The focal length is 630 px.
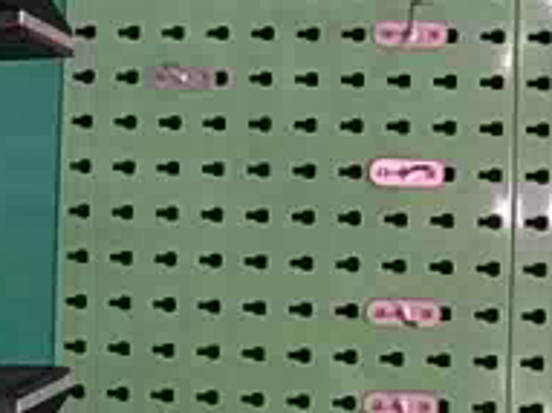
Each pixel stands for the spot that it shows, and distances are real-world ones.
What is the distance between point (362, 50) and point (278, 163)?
0.489 ft

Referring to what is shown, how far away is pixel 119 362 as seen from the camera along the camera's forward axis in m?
0.69

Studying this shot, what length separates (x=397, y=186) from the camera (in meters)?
0.65

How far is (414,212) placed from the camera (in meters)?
0.65

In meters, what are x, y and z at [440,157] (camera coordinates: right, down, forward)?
(0.174, -0.052, 0.643)

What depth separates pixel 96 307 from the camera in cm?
69.9

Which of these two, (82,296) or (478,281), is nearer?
(478,281)

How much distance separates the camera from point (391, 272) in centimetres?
64.8

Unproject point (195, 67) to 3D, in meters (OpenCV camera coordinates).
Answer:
(-0.085, -0.150, 0.686)

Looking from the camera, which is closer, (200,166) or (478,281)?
(478,281)

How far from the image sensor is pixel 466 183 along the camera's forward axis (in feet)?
2.10

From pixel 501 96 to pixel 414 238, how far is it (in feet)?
0.57

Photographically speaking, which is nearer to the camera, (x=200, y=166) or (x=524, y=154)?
(x=524, y=154)

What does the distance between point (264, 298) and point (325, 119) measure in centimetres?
20.1

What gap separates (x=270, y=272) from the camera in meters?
0.67

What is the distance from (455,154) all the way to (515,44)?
13.2 centimetres

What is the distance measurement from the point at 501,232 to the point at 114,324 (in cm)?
42.6

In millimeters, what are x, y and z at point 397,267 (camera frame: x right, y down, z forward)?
(134, 67, 674)

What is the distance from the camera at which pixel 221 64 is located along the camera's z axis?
2.232 ft

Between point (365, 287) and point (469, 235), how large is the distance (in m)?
0.12

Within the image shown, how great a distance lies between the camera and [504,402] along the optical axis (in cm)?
63.0
